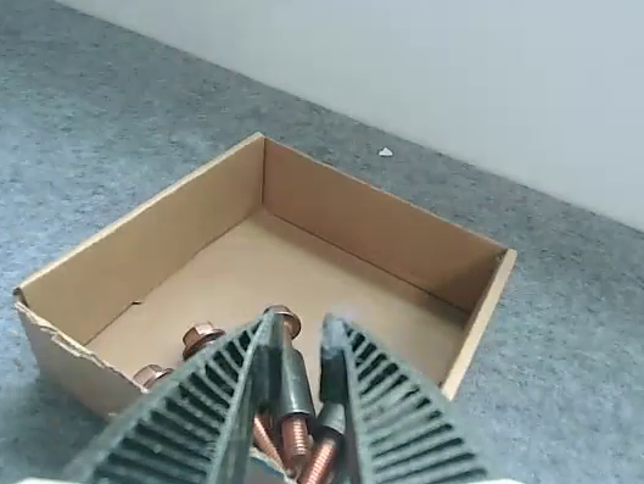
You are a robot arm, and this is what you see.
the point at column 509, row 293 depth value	31 cm
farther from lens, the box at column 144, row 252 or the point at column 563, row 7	The point at column 563, row 7
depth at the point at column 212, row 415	10 cm
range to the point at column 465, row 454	9 cm
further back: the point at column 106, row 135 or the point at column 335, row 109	The point at column 335, row 109
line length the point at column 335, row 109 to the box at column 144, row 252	24 cm
